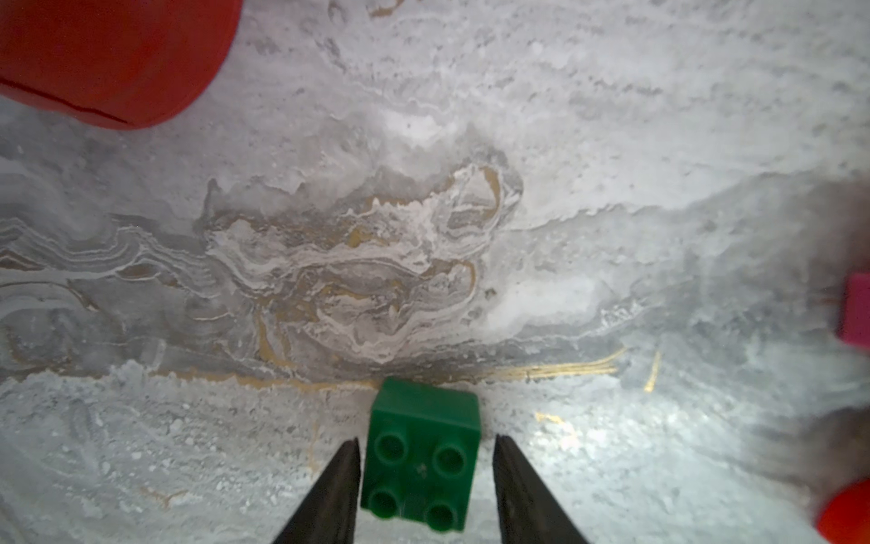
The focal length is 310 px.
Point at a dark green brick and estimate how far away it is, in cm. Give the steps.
Position in the image: (424, 425)
Edge pixels: (367, 446), (474, 465)
Apparent span = sqrt((474 - 367)**2 + (465 - 446)**2) = 109 px
True span ~ 3.0 cm
Depth = focal length * true span / apparent span = 310 * 3.0 / 109 = 8.5 cm
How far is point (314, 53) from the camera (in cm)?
9.1
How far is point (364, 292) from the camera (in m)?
0.100
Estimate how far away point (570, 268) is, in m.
0.092
